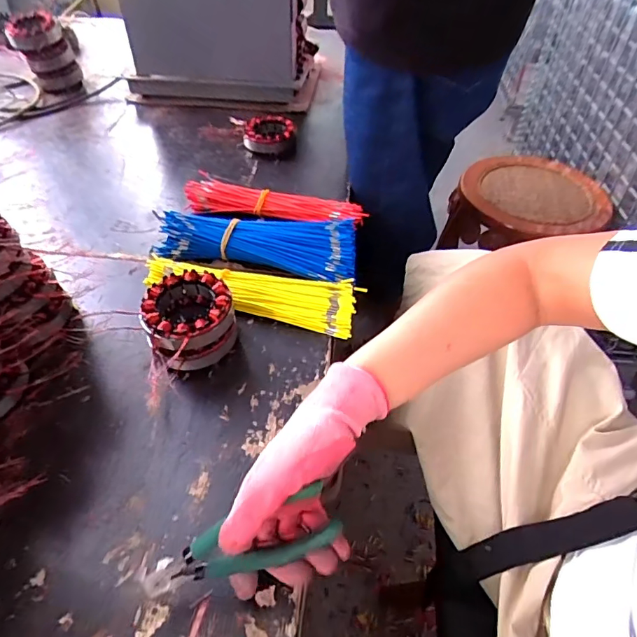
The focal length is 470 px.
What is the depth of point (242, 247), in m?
0.559
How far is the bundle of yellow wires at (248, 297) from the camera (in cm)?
54.0
